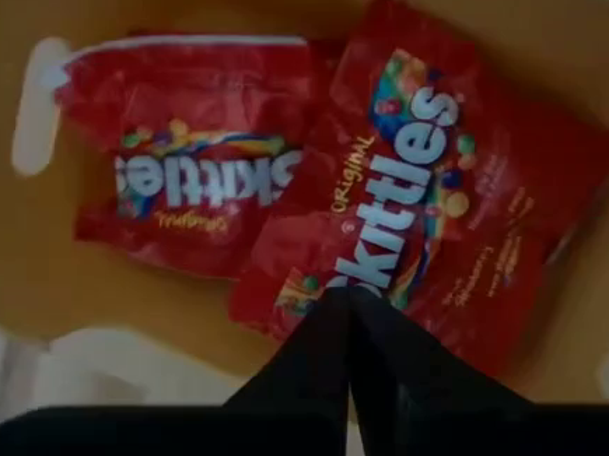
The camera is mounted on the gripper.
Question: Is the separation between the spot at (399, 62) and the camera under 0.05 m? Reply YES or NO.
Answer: NO

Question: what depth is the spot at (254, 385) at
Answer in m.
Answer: 0.063 m

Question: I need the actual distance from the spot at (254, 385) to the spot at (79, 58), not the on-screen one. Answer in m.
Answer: 0.092 m

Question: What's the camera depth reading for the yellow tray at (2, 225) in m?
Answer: 0.106 m

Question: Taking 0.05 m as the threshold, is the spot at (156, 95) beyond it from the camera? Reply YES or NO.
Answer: YES

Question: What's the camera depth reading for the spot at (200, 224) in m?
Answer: 0.121 m

